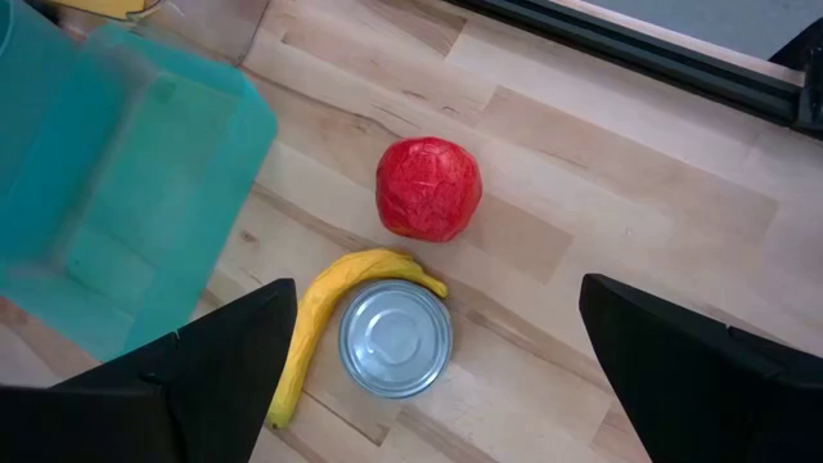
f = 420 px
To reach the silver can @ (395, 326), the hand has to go left.
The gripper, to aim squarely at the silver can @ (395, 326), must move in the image down.
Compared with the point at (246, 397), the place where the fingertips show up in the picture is higher.
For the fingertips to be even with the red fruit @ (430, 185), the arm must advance 17 centimetres.
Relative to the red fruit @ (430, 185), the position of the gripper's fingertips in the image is lower.
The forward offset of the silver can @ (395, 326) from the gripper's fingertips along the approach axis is 17 centimetres.
